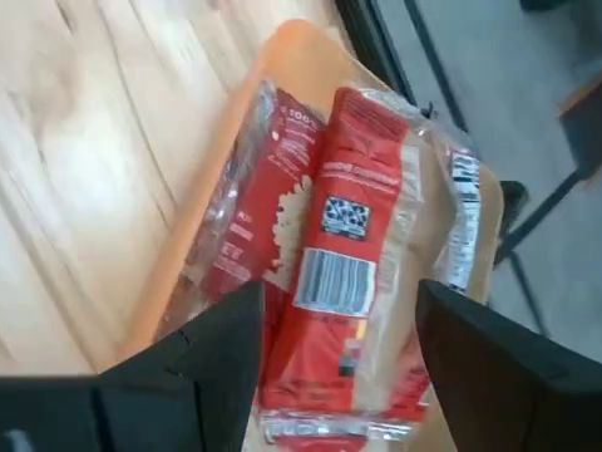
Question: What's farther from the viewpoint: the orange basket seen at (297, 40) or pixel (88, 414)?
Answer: orange basket seen at (297, 40)

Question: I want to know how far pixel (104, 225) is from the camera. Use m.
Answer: 0.198

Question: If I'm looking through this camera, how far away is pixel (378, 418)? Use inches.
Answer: 8.2

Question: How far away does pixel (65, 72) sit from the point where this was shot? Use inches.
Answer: 7.7

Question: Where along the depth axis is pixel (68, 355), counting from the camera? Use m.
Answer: 0.183

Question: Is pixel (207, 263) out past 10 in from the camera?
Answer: No.

